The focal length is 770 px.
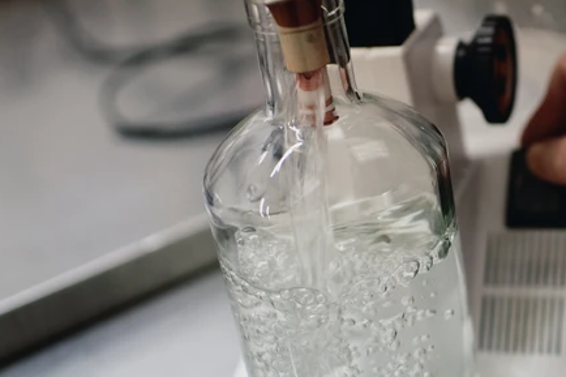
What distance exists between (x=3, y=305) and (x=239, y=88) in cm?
37

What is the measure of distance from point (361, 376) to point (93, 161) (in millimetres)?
439

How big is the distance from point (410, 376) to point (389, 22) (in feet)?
0.58

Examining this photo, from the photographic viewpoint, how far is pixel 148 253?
54 centimetres

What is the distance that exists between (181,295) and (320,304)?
0.78 feet

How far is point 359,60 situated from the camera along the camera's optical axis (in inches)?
16.0

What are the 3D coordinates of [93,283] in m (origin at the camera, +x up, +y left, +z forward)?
(-0.07, 0.13, 0.53)

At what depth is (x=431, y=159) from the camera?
34cm

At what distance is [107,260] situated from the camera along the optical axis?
1.77 feet

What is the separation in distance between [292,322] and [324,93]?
10 centimetres

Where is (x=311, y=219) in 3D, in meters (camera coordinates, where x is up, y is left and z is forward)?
(-0.01, -0.01, 0.34)

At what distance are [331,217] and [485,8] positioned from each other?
40 centimetres

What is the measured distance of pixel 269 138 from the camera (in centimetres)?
34

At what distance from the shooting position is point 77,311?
1.75ft

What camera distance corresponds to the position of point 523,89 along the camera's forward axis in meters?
0.58

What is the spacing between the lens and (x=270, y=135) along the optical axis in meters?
0.34

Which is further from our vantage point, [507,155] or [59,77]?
[59,77]

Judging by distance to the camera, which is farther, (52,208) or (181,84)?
(181,84)

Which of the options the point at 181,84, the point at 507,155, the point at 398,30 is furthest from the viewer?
the point at 181,84

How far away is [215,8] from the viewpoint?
0.99m

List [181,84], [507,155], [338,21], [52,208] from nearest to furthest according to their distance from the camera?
[338,21] < [507,155] < [52,208] < [181,84]

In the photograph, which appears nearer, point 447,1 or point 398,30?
point 398,30

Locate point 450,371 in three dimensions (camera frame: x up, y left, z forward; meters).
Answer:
(-0.09, -0.08, 0.36)
